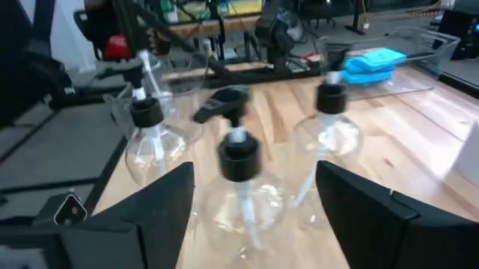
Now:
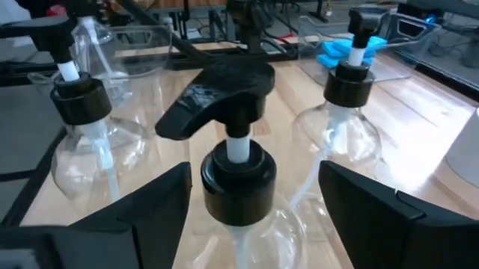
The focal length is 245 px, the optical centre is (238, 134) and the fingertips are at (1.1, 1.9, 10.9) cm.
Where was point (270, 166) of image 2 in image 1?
[257, 145]
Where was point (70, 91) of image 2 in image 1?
[141, 106]
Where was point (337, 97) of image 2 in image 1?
[323, 107]
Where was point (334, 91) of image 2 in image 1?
[321, 103]
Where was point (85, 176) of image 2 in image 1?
[146, 164]
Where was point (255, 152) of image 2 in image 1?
[248, 136]
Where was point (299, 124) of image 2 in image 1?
[299, 130]
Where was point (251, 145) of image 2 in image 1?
[245, 132]
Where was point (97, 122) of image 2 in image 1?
[155, 126]
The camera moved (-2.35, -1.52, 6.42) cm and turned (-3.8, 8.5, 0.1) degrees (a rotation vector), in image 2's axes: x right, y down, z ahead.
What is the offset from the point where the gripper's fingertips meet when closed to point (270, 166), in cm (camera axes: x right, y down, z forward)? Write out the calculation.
Same point in image 1: (257, 145)
Lens distortion: small
Without the rotation = (257, 145) rotated by (3.8, -8.5, -0.1) degrees = (221, 129)
Disparity in x = 221 - 270 = -49 px
Pixels from centre = 221 - 238 = -17 px
Depth = (focal length * move right - pixels from centre * move ahead) / disparity = (245 * (-2.35) - (-17) * 6.42) / (-49) = (-575.75 - (-109.14)) / (-49) = -466.61 / (-49) = 9.5 cm
Right of the camera = (x - centre x) * depth / focal length = (270 - 238) * 9.5 / 245 = 1.2 cm
Down from the camera = (y - centre y) * depth / focal length = (166 - 134) * 9.5 / 245 = 1.2 cm
Offset = (right, down, depth) - fingertips = (1.2, 1.2, 9.5) - (1.1, 1.9, 10.9) = (0.1, -0.7, -1.4) cm
Would closing now pinch that exact spot? maybe
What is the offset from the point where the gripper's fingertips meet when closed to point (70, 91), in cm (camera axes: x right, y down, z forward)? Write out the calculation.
Same point in image 1: (141, 106)
Lens distortion: small
Without the rotation = (141, 106) rotated by (3.8, -8.5, -0.1) degrees = (95, 87)
Disparity in x = 95 - 70 = 25 px
Pixels from centre = 95 - 238 = -143 px
Depth = (focal length * move right - pixels from centre * move ahead) / disparity = (245 * (-2.35) - (-143) * 6.42) / 25 = (-575.75 - (-918.06)) / 25 = 342.31 / 25 = 13.7 cm
Right of the camera = (x - centre x) * depth / focal length = (70 - 238) * 13.7 / 245 = -9.4 cm
Down from the camera = (y - centre y) * depth / focal length = (91 - 134) * 13.7 / 245 = -2.4 cm
Offset = (right, down, depth) - fingertips = (-9.4, -2.4, 13.7) - (1.1, 1.9, 10.9) = (-10.5, -4.3, 2.8) cm
Would closing now pinch that exact spot? no
